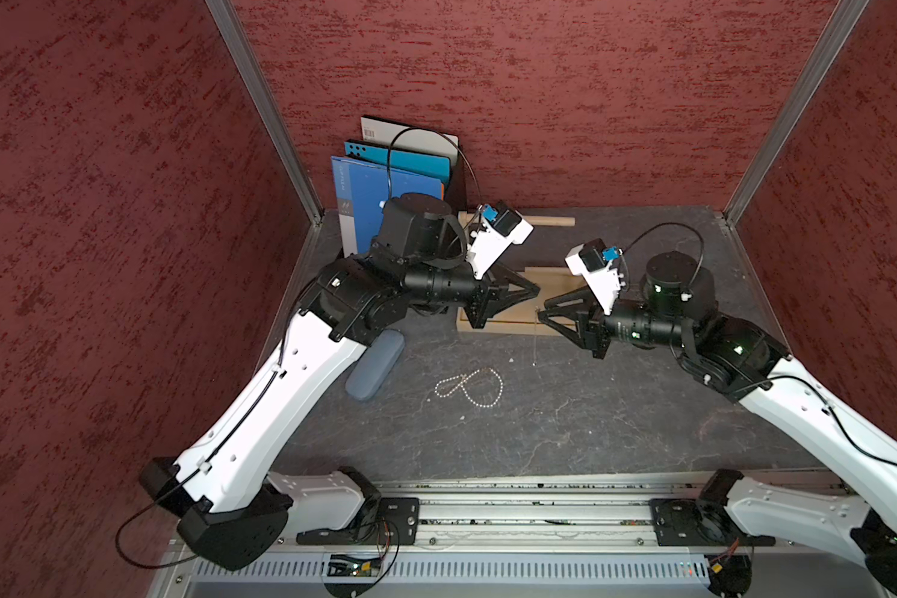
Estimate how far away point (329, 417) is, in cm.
86.9
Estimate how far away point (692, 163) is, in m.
1.15
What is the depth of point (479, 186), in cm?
120.3
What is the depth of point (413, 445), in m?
0.84
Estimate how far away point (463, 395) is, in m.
0.90
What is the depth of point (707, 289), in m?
0.48
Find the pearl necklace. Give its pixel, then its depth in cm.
(484, 388), 91.2 cm
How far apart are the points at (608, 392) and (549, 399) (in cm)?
12.6
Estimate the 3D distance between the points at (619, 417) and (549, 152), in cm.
64.2
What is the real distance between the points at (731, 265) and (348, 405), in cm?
99.0
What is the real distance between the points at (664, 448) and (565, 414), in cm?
19.7
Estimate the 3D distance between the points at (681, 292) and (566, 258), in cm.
14.5
